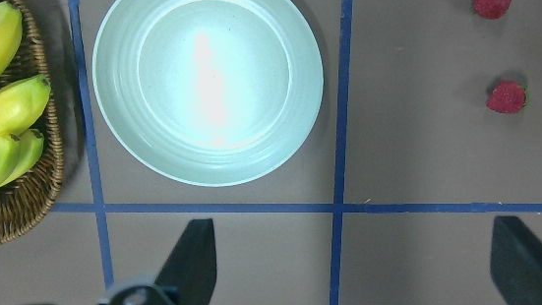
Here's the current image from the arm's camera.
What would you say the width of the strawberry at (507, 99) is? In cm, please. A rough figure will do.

approximately 3cm

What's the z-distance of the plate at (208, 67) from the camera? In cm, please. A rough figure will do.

approximately 41cm

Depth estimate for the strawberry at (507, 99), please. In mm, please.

approximately 408mm

